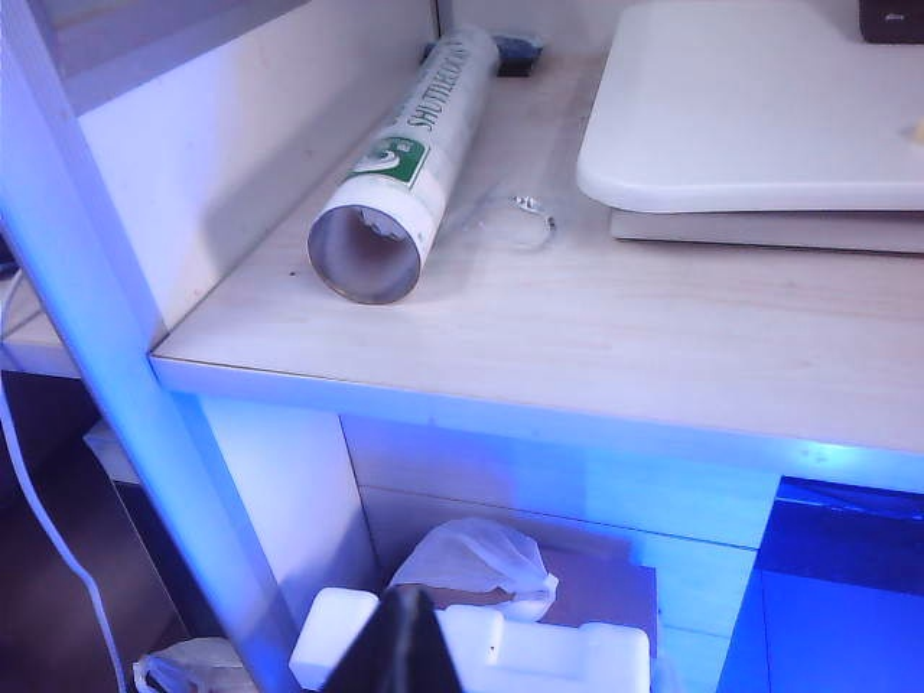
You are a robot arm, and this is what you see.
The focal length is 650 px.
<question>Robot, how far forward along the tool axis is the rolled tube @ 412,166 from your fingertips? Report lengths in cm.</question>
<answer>35.4</answer>
